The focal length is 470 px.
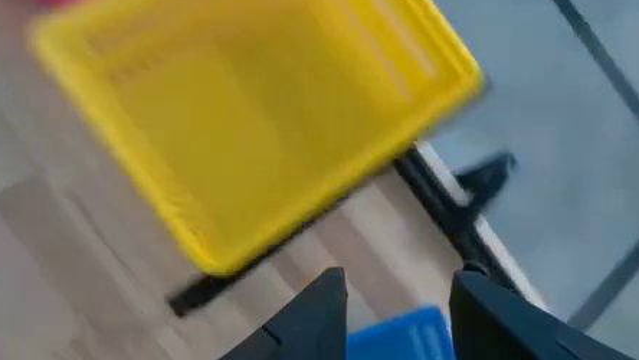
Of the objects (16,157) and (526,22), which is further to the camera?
(526,22)

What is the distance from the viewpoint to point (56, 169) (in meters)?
0.37

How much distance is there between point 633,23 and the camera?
175.6 centimetres

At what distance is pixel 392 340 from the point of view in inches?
15.43

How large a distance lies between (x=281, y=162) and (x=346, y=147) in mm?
37

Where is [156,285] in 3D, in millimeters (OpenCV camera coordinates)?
(-127, 83, 368)

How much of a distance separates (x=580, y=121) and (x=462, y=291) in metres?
1.78

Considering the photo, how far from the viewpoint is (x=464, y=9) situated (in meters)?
1.60

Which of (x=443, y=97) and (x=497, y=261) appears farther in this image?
(x=497, y=261)

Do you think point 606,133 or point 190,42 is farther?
point 606,133

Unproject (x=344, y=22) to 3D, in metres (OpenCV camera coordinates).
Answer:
(0.015, -0.089, 0.269)

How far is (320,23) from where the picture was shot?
0.27 metres

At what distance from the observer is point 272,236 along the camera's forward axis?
0.618 feet

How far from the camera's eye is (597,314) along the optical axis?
4.761 feet

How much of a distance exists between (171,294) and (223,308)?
42 mm

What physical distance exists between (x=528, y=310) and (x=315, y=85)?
0.21m

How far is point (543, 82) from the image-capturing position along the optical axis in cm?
160.5
